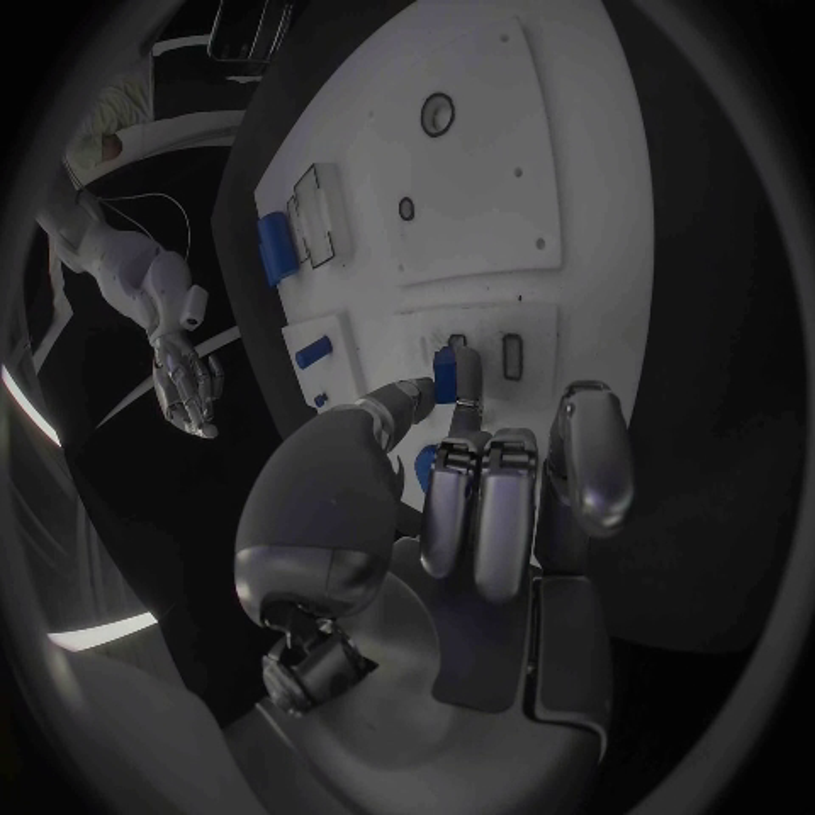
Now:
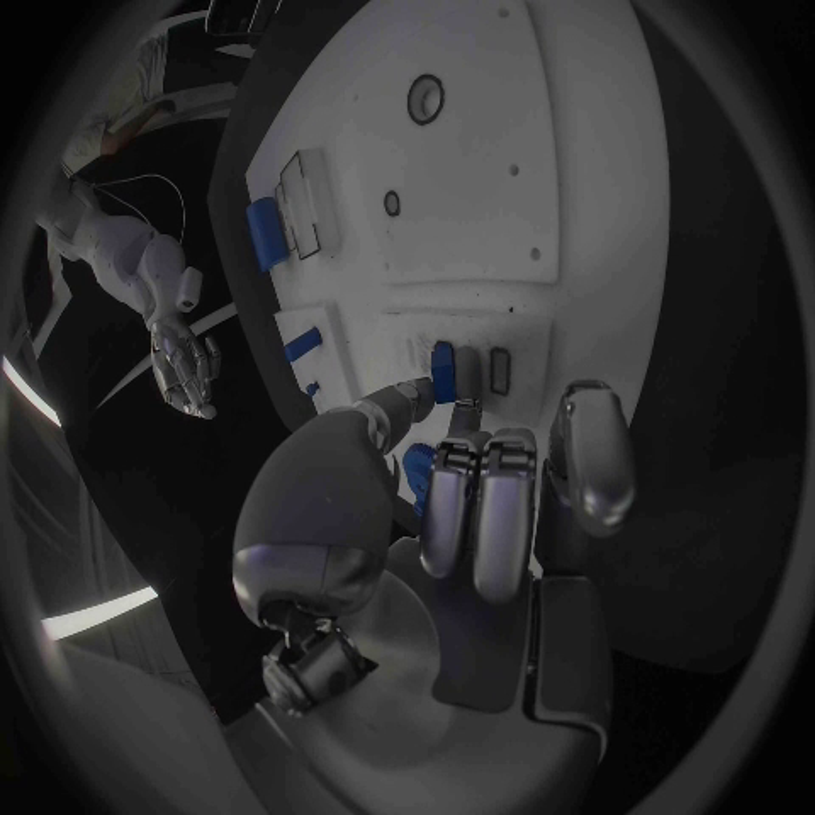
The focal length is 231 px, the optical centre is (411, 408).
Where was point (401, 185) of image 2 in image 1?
[415, 191]
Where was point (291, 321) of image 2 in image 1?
[299, 333]
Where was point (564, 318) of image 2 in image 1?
[569, 301]
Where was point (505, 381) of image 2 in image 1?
[518, 366]
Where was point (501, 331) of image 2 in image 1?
[511, 320]
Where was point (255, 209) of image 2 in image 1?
[265, 224]
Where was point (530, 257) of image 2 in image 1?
[536, 246]
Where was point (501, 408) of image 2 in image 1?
[515, 394]
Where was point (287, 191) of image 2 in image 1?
[301, 203]
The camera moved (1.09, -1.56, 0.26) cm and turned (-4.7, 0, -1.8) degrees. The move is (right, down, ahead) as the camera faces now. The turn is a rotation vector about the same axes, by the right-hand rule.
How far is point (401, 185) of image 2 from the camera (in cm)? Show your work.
Match in image 1: (415, 191)
Lens distortion: too large to triangulate
Depth by eye ≈ 10.3 cm
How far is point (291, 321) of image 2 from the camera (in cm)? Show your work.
Match in image 1: (299, 333)
Lens distortion: too large to triangulate
Depth by eye ≈ 25.0 cm
